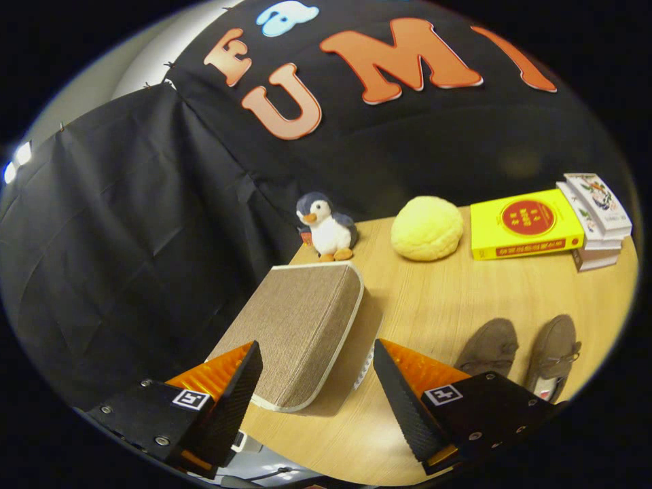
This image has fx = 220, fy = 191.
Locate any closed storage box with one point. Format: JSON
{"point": [298, 333]}
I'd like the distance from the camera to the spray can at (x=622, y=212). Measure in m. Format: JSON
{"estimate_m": null}
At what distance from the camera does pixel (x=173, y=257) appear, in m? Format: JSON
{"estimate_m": 0.757}
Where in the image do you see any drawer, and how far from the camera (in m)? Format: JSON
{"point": null, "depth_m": null}
